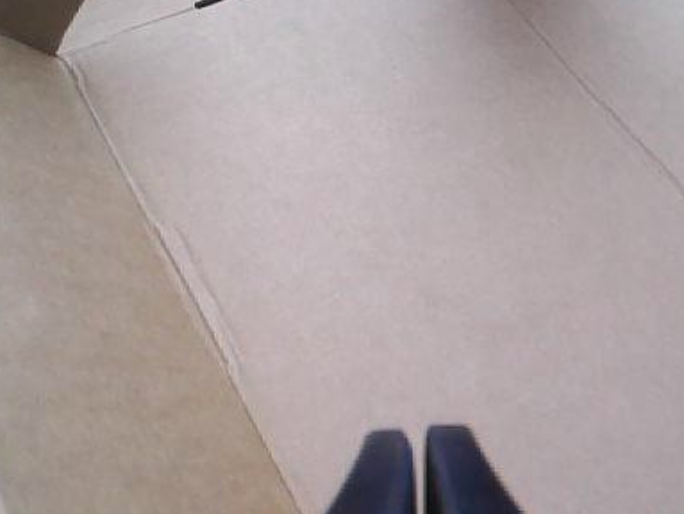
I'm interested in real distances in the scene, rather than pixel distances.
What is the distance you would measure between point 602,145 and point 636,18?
0.090 m

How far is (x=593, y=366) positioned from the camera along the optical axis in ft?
0.978

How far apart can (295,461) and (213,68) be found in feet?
0.642

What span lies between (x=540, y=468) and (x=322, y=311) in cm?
9.4

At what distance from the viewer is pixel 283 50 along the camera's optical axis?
16.06 inches

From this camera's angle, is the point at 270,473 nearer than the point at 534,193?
Yes

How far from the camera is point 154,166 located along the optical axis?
1.198ft

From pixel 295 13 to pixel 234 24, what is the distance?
1.14 inches

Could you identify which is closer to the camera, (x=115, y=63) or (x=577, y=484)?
(x=577, y=484)

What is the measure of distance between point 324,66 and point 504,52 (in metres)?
0.083

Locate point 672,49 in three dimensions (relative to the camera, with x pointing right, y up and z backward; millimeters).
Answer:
(152, 96, -400)

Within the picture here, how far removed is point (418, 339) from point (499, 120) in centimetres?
11.8

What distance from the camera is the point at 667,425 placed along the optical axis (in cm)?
28.3

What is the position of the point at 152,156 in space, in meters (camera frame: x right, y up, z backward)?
(-0.077, 0.041, -0.369)

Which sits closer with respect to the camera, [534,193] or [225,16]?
[534,193]

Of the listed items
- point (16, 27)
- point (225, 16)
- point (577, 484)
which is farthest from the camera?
point (225, 16)

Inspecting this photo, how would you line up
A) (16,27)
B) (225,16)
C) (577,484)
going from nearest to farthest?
(577,484)
(16,27)
(225,16)

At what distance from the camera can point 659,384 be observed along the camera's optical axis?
11.51 inches

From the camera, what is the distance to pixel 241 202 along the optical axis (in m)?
0.351

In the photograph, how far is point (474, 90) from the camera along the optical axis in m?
0.388

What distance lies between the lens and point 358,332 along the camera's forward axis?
1.020 ft

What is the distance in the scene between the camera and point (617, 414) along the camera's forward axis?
0.286 metres

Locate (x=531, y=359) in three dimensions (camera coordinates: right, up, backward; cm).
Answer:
(6.5, -3.6, -30.1)
